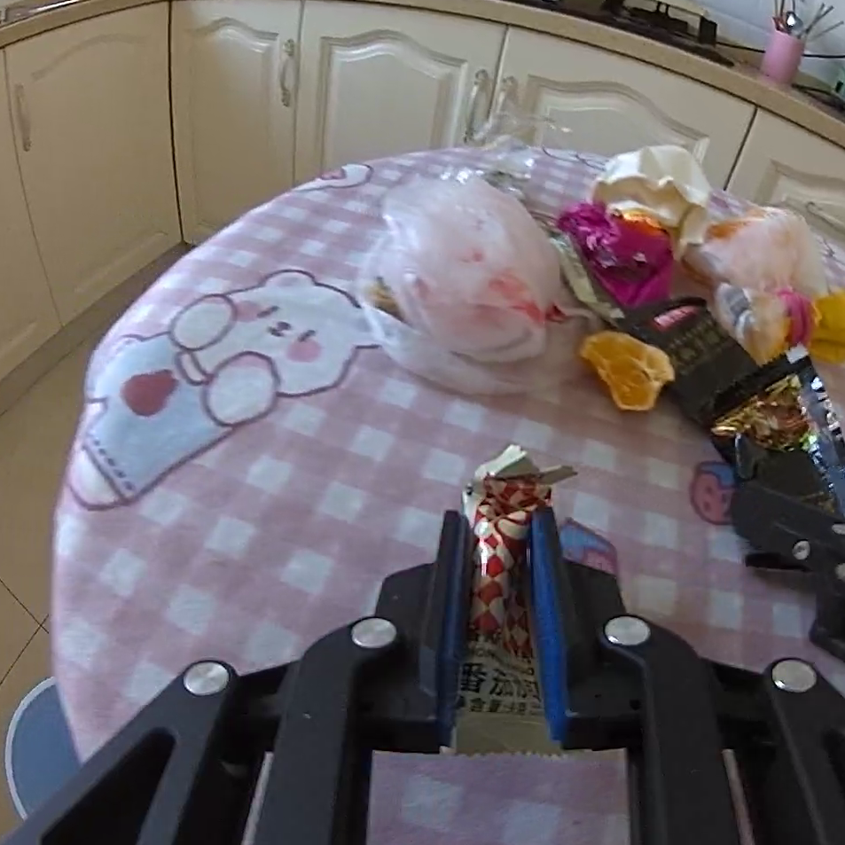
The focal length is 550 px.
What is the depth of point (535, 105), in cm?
80.5
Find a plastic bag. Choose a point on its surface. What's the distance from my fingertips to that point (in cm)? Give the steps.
Where the fingertips would meet: at (492, 530), depth ≈ 13.1 cm
Plastic bag: at (461, 291), depth ≈ 17.4 cm
Forward = object depth - fingertip depth = 17.4 - 13.1 = 4.3 cm
Right of the fingertips ≈ -1.0 cm
Down from the fingertips ≈ -6.6 cm
Straight-line distance = √(forward² + right² + down²) = √(4.3² + (-1.0)² + (-6.6)²) = 7.9 cm
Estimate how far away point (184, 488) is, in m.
0.143
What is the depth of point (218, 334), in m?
0.191
